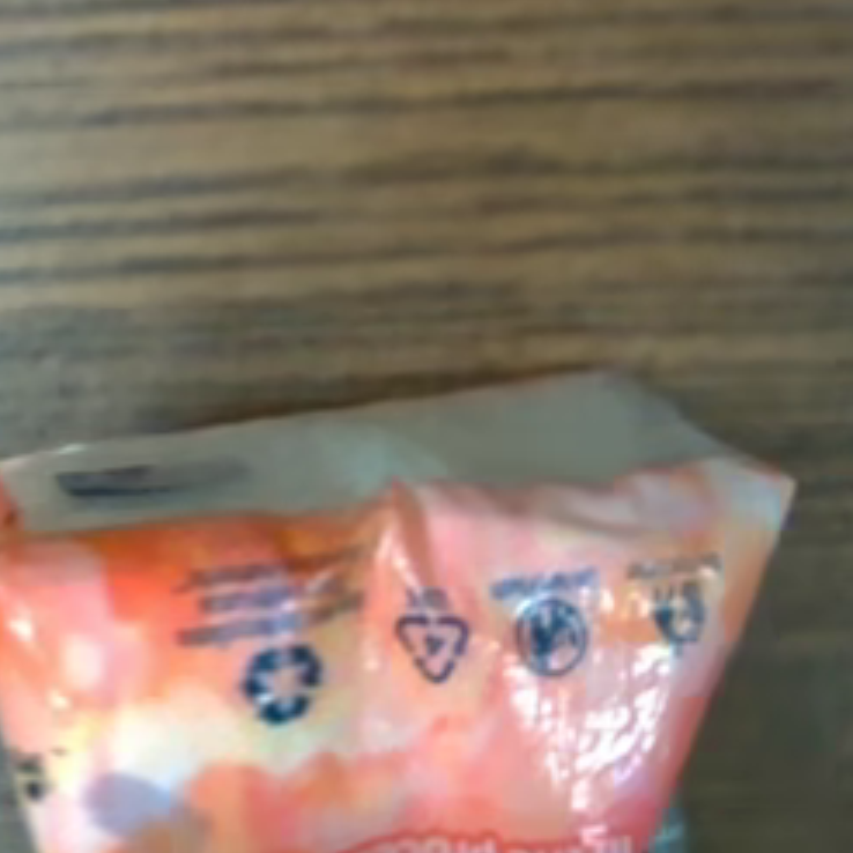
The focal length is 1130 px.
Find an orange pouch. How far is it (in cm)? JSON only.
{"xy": [358, 625], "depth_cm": 6.7}
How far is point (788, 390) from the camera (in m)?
0.10
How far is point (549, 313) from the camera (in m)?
0.10
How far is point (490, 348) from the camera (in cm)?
9.5
